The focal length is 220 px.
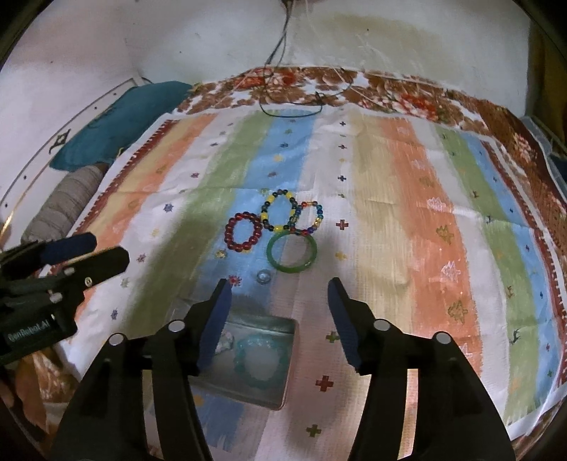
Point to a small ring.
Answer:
(263,276)

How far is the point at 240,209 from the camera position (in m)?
0.381

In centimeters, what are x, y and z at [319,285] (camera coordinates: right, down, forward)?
(4.8, 7.0, 27.8)

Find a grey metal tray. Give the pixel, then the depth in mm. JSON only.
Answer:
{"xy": [280, 326], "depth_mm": 215}

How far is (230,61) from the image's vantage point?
0.763m

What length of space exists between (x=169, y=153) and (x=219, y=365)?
1.897 ft

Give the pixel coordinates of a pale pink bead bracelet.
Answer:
(225,342)

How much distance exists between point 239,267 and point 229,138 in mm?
389

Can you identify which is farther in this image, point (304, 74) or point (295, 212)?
point (304, 74)

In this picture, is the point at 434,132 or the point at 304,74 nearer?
the point at 434,132

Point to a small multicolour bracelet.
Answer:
[310, 218]

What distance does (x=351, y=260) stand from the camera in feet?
0.960

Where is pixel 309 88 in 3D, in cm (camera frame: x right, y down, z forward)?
(10.1, -54.6, 69.6)

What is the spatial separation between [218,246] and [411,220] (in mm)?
321

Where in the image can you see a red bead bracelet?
[243, 231]

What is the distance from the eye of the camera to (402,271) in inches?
10.72

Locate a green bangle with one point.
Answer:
[292, 254]

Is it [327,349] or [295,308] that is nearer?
[327,349]

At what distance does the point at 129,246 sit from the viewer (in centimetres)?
34.9

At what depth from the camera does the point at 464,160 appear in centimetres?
41.6

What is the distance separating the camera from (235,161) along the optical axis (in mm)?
472

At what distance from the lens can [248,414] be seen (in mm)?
180

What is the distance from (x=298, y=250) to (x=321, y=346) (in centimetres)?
14.2
